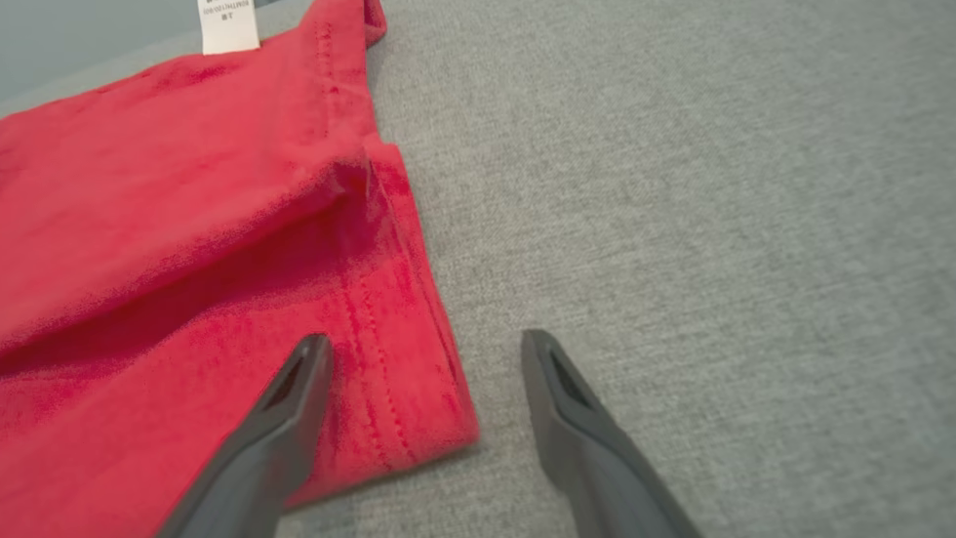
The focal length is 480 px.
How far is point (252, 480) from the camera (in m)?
0.071
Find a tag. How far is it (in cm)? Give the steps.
Position in the image: (228, 15)
Endpoints: (199, 17), (255, 12)
Size in pixels = √((255 − 199)² + (17 − 12)²) = 56 px
Real size ≈ 2.6 cm
Depth = focal length × real size / size in pixels = 480 × 2.6 / 56 = 22.3 cm
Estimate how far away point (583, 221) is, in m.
0.122
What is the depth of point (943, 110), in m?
0.120
